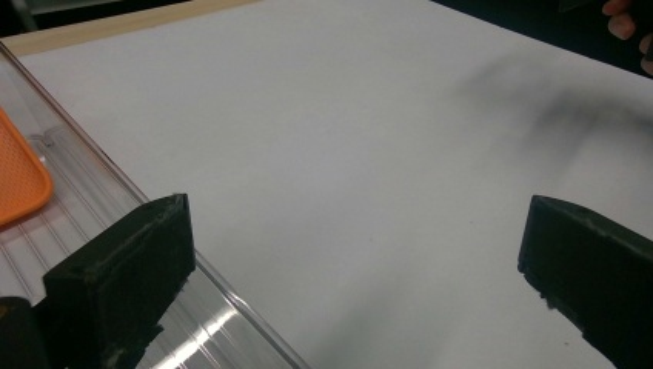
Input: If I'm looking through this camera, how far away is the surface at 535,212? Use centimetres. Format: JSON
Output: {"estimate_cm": 8.0}
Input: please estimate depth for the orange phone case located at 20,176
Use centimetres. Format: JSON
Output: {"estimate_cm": 19.0}
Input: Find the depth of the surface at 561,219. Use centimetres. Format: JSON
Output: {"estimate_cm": 7.4}
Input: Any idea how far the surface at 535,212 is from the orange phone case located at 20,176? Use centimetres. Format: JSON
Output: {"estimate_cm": 25.2}
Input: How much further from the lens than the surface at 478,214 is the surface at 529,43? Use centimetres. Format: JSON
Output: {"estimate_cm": 22.8}
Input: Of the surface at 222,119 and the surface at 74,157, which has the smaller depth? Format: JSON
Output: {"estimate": "surface at 74,157"}
